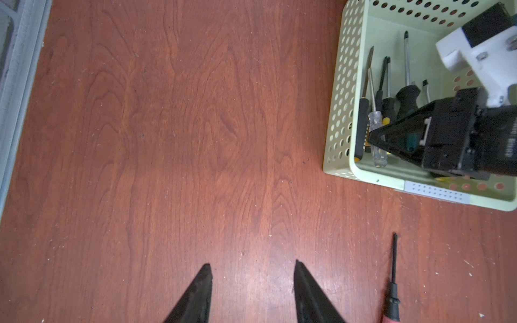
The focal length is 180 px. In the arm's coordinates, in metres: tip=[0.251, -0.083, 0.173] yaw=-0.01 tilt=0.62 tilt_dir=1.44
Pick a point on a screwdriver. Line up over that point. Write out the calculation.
Screwdriver: at (379, 160)
Going straight down, the gripper lands at: (242, 223)
Offset right in the picture ~ 0.210 m
Offset up in the picture ~ 0.086 m
Picture right, in the arm's axes = (cos(yaw), sin(yaw)) = (cos(-0.01), sin(-0.01)) = (1.000, -0.010)
Picture up, in the arm's axes = (-sin(yaw), cos(yaw)) = (0.010, 1.000)
Move = offset right * picture right + offset up * picture up = 0.210 * (1.000, -0.010) + 0.086 * (0.010, 1.000) = (0.211, 0.084) m
New position = tip + move = (0.251, -0.083) + (0.211, 0.084) = (0.462, 0.001) m
Length of the move = sqrt(0.211**2 + 0.084**2) = 0.227 m
Lined up before the move (within 0.02 m)? 0.227 >= 0.02, so no
